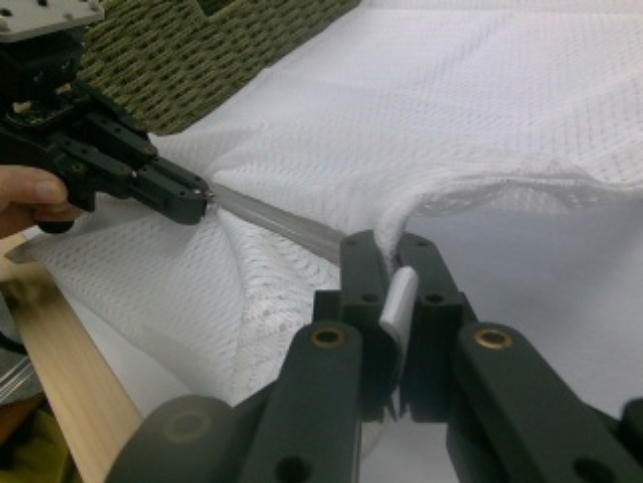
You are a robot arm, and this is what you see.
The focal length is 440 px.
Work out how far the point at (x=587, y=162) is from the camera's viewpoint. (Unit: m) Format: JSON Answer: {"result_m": 0.220}
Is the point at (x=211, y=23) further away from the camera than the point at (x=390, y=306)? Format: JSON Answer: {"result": true}
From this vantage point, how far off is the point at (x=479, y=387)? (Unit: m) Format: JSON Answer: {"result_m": 0.061}
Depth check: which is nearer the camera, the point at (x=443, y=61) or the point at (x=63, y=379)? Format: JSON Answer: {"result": "point at (x=63, y=379)"}
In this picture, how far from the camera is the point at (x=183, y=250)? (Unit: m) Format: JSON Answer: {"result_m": 0.284}
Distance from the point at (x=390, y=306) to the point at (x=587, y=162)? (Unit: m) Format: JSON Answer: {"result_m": 0.195}
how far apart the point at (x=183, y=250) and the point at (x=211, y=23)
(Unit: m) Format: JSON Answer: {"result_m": 0.251}
